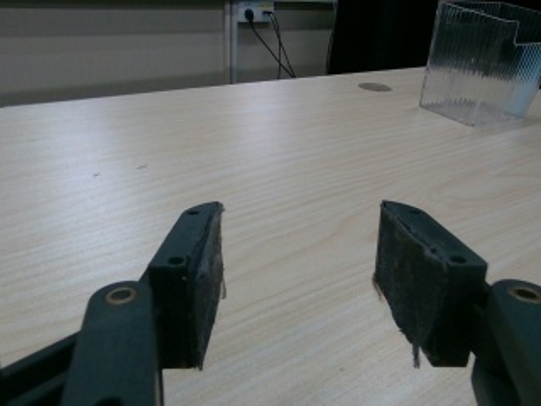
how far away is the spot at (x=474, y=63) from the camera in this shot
0.374 meters

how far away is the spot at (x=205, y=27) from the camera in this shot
1.585 meters

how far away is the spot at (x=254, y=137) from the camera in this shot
0.341 meters

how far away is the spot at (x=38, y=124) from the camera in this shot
0.345 meters

